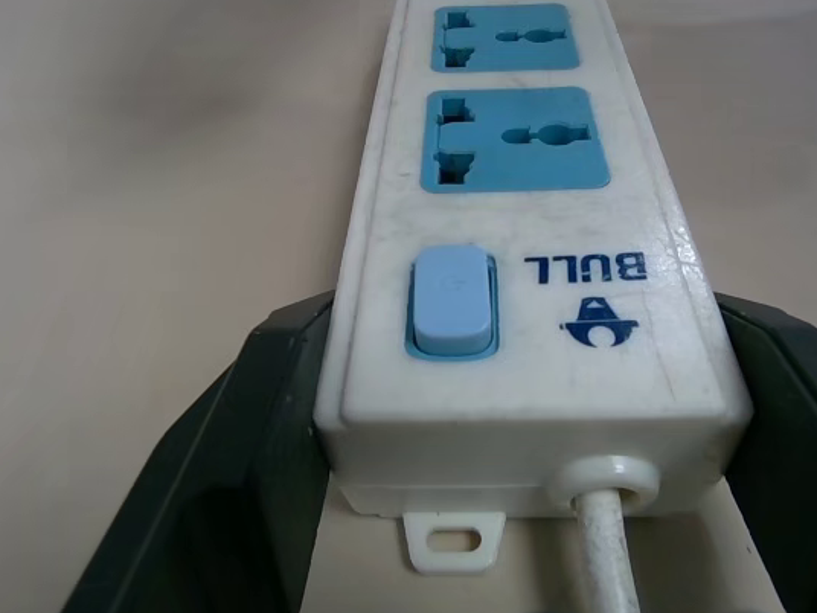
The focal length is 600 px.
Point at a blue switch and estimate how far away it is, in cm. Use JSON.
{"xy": [451, 275], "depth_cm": 8.6}
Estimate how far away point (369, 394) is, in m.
0.07
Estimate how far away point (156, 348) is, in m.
0.12
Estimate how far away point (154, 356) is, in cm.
11.5
